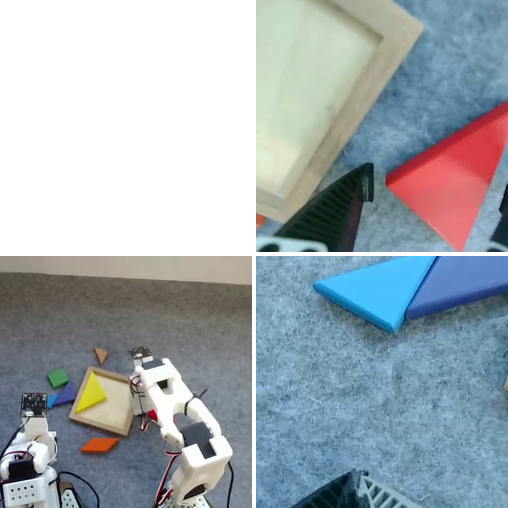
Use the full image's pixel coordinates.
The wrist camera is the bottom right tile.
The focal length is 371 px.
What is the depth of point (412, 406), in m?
0.132
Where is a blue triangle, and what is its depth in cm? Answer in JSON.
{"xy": [379, 290], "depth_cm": 12.7}
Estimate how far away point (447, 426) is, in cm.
13.0
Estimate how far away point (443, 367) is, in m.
0.132
